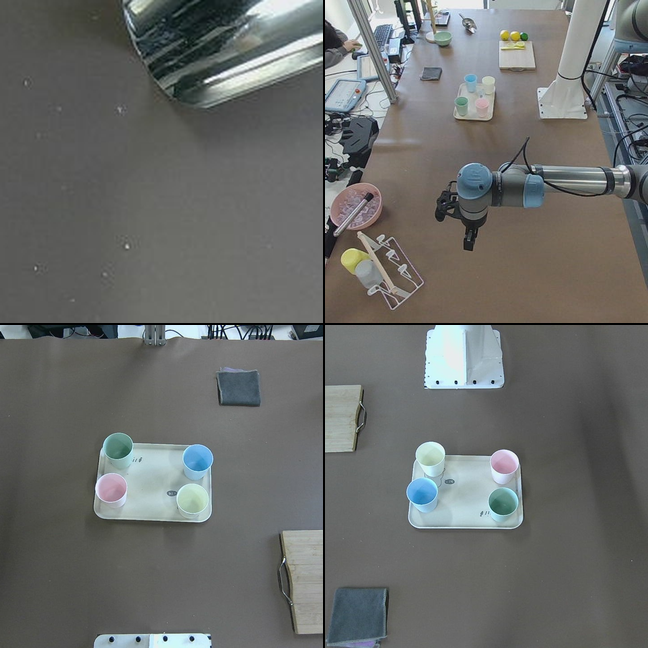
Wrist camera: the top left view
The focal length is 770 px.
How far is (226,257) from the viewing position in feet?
1.155

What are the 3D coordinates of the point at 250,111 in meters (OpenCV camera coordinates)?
(0.041, -0.023, 0.354)

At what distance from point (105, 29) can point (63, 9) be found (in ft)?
0.068

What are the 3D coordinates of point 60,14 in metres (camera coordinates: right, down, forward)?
(-0.045, -0.067, 0.368)

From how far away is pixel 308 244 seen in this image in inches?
13.69

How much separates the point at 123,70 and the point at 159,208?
0.214 ft

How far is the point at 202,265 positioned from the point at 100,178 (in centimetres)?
6.2

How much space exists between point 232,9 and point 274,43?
0.075ft

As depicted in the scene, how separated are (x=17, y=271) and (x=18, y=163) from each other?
4.9cm

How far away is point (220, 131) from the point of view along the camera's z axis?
1.167ft

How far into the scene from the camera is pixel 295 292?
0.347 metres

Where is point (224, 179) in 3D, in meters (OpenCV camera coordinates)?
(0.029, 0.008, 0.354)

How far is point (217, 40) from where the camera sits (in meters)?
0.338

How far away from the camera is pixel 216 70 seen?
341mm

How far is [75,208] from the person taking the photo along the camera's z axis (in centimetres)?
36.2

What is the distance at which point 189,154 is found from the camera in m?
0.357

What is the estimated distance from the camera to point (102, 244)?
0.360m
